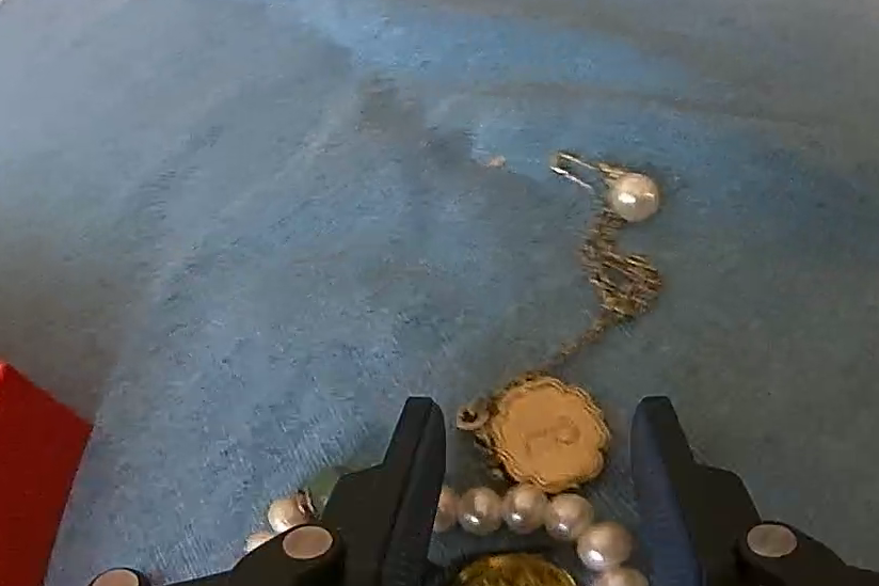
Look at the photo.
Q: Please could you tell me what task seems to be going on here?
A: The gripper seems to be about to pick up jewellery.
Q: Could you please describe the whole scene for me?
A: Two black gripper fingers reach in from the bottom of the view over a blue-grey surface. Between and beyond them lie a gold-coloured scalloped pendant on a chain, a string of pearl-like beads and a single pearl-like bead with a metal hook or clasp. Part of a bright red object shows at the left edge.
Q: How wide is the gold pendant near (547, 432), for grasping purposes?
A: 23mm
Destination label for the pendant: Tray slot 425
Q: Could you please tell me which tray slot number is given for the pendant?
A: Slot 425
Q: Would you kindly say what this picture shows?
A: It shows a gripper above some jewellery, including a gold-coloured pendant on a chain and pearl-like beads, on a blue-grey surface.
